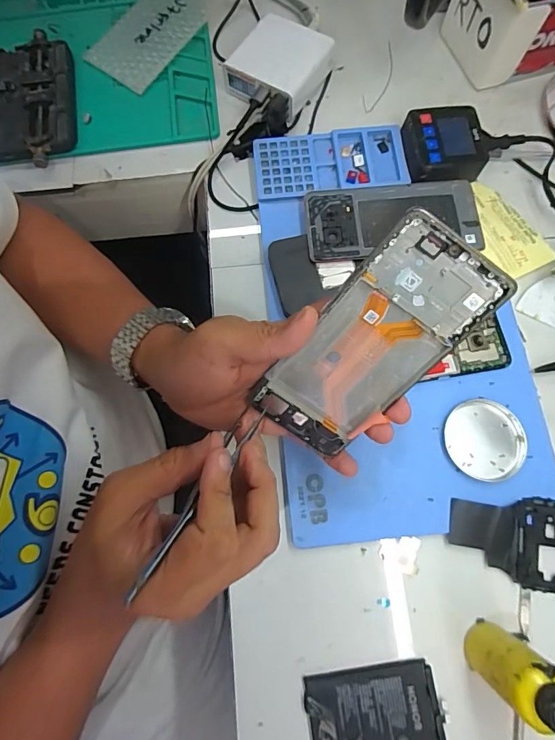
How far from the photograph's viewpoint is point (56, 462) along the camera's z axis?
0.321 m

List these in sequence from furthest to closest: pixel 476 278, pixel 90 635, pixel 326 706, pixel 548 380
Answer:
pixel 548 380 > pixel 326 706 > pixel 90 635 > pixel 476 278

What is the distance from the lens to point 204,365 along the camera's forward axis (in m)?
0.259

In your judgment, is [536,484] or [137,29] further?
[137,29]

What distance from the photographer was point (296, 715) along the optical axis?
0.338 metres

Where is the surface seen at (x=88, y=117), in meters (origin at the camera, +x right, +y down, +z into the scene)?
(-0.209, -0.281, 0.443)

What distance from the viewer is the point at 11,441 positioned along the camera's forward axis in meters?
0.311

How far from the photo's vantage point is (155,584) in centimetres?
22.0

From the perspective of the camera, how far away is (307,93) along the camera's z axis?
17.25 inches

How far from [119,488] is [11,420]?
121 mm

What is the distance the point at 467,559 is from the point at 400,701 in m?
0.110

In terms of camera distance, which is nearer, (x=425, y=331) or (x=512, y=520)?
(x=425, y=331)

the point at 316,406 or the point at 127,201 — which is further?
the point at 127,201

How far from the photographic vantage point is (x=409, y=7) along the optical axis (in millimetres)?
339

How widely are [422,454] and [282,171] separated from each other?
0.294 m

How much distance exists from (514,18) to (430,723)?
598 millimetres

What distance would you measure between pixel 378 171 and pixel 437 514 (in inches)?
12.48

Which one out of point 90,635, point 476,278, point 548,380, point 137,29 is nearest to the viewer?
point 476,278

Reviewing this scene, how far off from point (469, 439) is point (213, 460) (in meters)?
0.232

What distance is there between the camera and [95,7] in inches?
18.78

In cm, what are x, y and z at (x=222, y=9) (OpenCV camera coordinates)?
(-6.5, -42.6, 46.2)

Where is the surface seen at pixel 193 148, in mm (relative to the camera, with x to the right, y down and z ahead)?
(-90, -241, 438)

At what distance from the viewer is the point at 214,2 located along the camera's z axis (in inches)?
18.14
